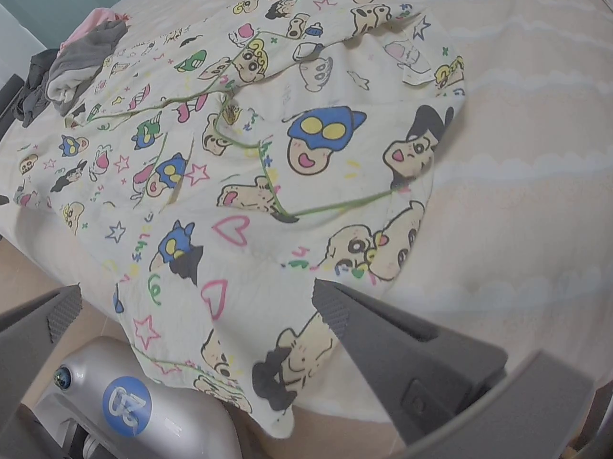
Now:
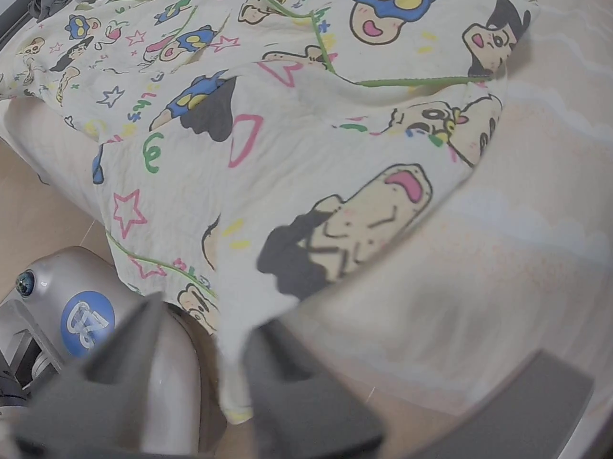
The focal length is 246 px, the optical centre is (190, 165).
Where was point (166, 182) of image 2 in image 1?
[169, 312]
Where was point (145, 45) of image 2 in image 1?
[131, 173]
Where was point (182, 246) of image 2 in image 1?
[189, 352]
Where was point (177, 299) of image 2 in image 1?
[193, 385]
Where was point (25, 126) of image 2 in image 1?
[37, 244]
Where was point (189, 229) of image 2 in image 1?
[191, 344]
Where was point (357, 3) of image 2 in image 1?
[292, 138]
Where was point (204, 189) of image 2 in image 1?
[197, 316]
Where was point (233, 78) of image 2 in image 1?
[200, 247]
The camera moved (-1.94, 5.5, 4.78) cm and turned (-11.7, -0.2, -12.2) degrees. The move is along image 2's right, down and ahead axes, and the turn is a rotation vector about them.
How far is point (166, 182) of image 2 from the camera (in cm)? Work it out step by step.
Match in image 1: (169, 312)
Lens distortion: too large to triangulate
Depth: about 12.7 cm
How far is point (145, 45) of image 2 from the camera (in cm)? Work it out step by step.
Match in image 1: (131, 173)
Lens distortion: too large to triangulate
Depth: about 21.9 cm
